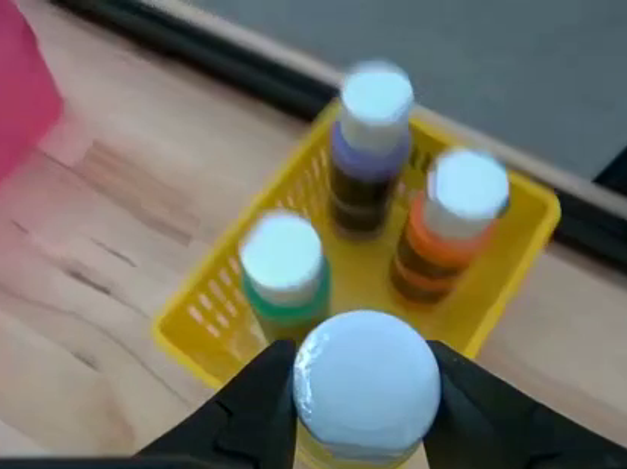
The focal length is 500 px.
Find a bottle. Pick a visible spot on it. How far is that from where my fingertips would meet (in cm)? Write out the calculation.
Where the fingertips would meet: at (360, 360), depth: about 10.9 cm
Bottle: at (454, 210), depth: about 17.1 cm
Forward = object depth - fingertip depth = 17.1 - 10.9 = 6.2 cm
Right of the fingertips: about 3.9 cm
Down from the fingertips: about -4.1 cm
Straight-line distance = sqrt(forward^2 + right^2 + down^2) = sqrt(6.2^2 + 3.9^2 + (-4.1)^2) = 8.4 cm
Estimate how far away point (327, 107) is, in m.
0.290
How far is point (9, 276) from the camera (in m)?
0.274
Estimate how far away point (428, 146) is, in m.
0.249
